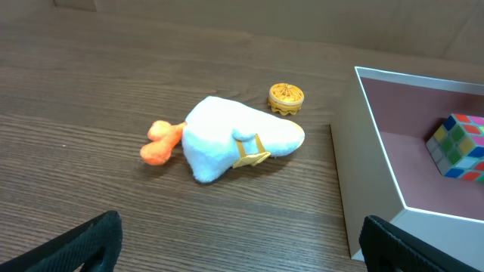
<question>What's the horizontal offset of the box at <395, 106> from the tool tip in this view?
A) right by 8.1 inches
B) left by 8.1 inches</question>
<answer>A</answer>
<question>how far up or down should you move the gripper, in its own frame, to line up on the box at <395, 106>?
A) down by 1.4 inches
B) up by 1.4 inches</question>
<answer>A</answer>
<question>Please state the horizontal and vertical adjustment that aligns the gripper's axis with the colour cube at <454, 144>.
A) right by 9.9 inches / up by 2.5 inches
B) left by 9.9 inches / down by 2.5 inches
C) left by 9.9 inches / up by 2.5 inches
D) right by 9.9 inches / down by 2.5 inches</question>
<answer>D</answer>
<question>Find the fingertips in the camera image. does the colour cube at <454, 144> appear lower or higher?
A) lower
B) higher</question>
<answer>B</answer>
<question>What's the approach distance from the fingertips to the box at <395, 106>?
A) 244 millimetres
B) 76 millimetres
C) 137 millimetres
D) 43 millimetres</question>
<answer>A</answer>
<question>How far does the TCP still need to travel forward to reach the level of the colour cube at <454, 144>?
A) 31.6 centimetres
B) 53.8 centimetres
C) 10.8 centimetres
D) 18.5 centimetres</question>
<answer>D</answer>
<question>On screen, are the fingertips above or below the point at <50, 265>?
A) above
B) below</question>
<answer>A</answer>
